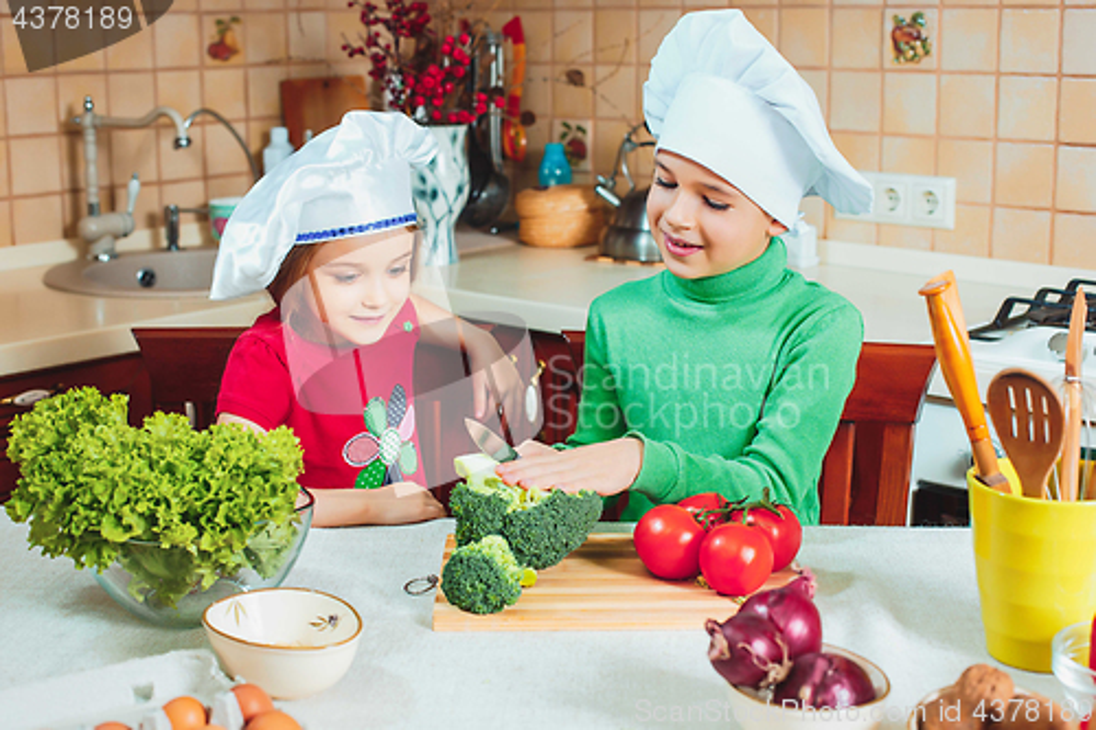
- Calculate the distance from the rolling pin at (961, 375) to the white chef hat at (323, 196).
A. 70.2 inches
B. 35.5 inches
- B
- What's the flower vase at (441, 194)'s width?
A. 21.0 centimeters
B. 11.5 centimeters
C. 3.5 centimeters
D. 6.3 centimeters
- B
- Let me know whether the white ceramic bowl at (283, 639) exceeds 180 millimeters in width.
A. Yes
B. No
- B
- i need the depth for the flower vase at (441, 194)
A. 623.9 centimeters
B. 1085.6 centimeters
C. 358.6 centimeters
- C
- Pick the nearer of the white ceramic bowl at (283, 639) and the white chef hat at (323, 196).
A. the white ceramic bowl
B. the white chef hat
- A
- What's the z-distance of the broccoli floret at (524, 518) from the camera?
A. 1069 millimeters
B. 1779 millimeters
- B
